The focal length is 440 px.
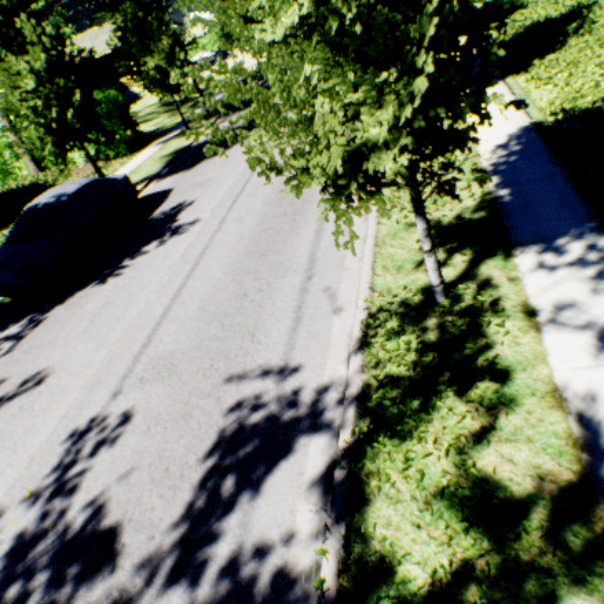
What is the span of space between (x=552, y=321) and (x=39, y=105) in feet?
48.2

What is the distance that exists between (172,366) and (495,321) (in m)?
4.54

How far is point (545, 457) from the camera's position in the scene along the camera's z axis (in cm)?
370

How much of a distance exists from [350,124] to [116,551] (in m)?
4.70

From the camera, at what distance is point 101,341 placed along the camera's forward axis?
316 inches

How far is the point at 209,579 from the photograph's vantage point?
13.2ft

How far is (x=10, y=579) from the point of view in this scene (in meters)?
4.76

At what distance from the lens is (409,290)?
19.6ft

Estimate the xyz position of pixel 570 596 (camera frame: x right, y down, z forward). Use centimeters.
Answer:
(176, 192, 298)

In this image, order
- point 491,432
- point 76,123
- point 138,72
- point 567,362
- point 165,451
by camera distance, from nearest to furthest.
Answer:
point 491,432 < point 567,362 < point 165,451 < point 76,123 < point 138,72

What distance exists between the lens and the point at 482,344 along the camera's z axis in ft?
15.8

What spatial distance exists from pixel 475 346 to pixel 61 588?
15.9 ft

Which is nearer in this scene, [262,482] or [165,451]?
[262,482]

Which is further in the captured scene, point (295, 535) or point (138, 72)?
point (138, 72)

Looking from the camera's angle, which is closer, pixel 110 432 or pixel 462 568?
pixel 462 568

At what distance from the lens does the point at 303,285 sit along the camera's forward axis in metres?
7.20

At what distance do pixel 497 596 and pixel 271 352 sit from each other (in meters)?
3.75

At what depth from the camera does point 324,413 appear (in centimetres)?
502

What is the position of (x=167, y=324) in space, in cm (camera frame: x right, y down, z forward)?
(-234, 36, 772)

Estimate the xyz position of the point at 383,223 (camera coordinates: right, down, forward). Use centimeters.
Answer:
(143, -139, 765)

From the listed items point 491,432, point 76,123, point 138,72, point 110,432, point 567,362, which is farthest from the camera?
point 138,72

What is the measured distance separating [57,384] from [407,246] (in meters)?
6.14

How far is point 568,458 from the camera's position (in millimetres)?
3624
